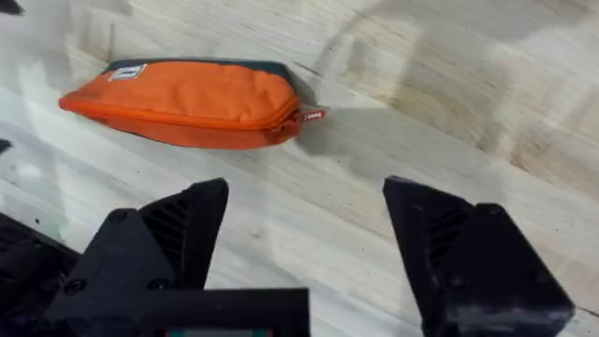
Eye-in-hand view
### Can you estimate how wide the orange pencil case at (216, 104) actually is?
8.3 cm

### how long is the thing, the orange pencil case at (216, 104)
Estimated 21.8 cm.

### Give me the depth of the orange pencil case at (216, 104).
I'd estimate 28.5 cm.

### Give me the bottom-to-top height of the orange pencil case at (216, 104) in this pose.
It stands 9.6 cm high.

